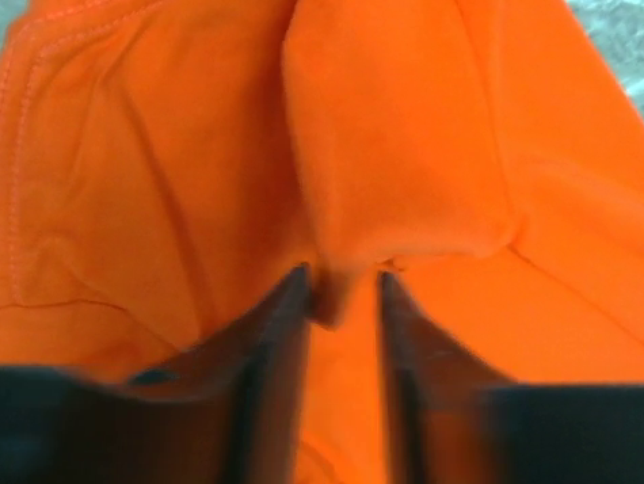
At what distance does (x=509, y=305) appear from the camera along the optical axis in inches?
12.07

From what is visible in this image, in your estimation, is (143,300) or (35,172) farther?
(143,300)

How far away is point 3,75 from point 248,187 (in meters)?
0.093

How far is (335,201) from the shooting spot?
203mm

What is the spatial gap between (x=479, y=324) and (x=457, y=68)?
0.148m

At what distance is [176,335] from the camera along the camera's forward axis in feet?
0.749

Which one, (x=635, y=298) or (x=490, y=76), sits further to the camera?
(x=635, y=298)

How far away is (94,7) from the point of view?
18.3 cm

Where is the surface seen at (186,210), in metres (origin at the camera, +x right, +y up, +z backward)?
(-0.054, 0.013, -0.218)

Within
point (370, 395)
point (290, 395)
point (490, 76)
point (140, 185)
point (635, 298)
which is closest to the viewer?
point (290, 395)

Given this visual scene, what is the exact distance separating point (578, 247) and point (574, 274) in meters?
0.018

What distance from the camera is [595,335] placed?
0.346 metres

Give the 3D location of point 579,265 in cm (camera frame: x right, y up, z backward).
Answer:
(15.9, -1.4, -31.7)

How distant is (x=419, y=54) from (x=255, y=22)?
0.069 metres

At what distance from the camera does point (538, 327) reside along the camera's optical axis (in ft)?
1.051

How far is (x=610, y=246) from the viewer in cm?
32.0

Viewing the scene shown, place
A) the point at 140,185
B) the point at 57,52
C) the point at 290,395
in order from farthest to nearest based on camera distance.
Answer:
1. the point at 140,185
2. the point at 57,52
3. the point at 290,395

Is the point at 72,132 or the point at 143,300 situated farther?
the point at 143,300

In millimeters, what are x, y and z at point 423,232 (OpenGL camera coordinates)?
(43, 4, -221)

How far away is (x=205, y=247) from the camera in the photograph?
8.90 inches

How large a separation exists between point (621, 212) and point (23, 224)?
0.311 m

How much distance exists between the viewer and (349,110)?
0.677 feet

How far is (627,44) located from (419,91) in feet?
0.581
